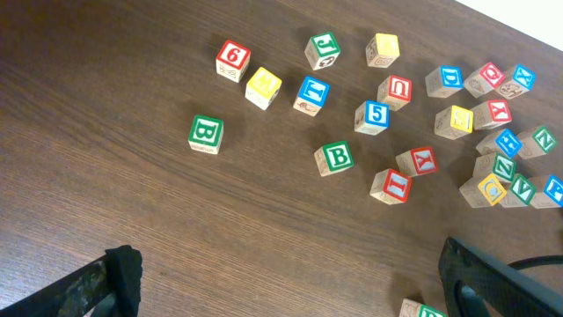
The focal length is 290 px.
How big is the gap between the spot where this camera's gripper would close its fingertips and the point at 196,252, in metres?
0.23

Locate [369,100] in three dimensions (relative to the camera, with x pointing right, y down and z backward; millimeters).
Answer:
(105, -70, -343)

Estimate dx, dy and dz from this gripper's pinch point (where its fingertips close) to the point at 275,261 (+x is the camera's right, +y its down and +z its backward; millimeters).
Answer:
(-6, 77, -213)

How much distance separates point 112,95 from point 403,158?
0.35 metres

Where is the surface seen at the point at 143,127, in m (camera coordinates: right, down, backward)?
(-0.154, -0.036, -0.318)

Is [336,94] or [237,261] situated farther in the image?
[336,94]

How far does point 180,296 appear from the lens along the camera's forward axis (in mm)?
284

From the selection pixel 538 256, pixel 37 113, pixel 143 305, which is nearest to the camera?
pixel 143 305

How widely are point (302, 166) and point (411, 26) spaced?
28.0 cm

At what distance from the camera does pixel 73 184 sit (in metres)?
0.29

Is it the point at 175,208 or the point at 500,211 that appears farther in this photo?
the point at 500,211

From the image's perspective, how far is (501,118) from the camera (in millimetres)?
371

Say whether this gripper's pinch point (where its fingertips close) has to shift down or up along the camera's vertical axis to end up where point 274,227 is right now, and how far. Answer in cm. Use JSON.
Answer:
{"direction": "down", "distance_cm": 4.2}

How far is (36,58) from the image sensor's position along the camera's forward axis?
1.037 ft

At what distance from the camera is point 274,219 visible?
1.046ft

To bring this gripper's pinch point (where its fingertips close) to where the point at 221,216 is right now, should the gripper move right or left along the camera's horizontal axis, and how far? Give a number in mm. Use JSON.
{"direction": "left", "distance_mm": 65}

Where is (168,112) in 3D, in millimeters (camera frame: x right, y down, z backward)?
(-130, -54, -327)

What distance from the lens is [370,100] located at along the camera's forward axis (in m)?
0.38

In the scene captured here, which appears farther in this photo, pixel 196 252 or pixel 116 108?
pixel 116 108

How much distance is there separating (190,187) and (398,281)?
259 millimetres

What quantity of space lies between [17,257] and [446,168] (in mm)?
485

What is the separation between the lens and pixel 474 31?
44.4 centimetres

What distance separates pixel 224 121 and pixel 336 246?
0.19 metres

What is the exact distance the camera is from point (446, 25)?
436 mm

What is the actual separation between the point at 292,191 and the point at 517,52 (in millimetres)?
434

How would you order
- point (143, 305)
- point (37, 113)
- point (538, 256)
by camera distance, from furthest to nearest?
1. point (538, 256)
2. point (37, 113)
3. point (143, 305)

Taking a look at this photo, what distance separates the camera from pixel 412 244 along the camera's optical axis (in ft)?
1.12
